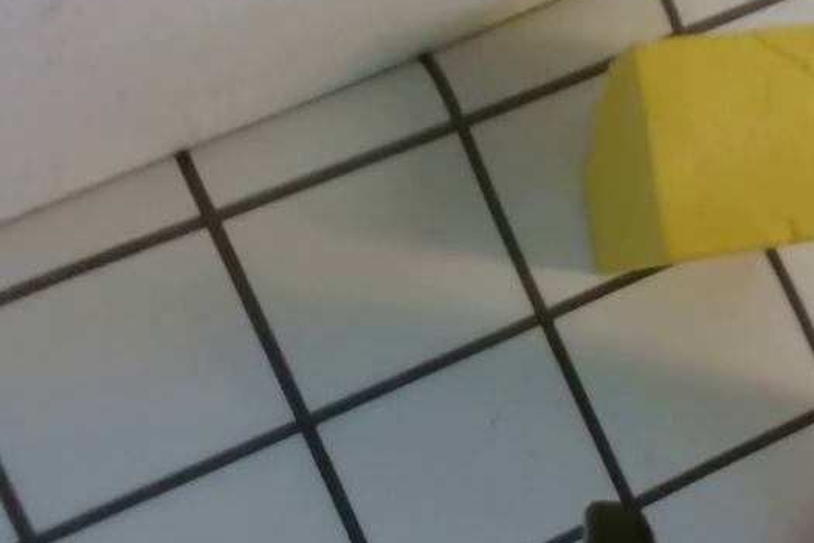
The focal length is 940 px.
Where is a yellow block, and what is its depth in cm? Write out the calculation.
Pixel: (721, 140)
Opposite edges: (693, 34), (730, 251)
Size in pixels = √((730 - 693)² + (251 - 34)²) = 220 px
True size ≈ 4.4 cm
Distance from the camera = focal length × true size / size in pixels = 940 × 4.4 / 220 = 18.8 cm
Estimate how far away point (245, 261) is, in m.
0.212
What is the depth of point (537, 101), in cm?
23.0
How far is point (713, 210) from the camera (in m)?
0.180
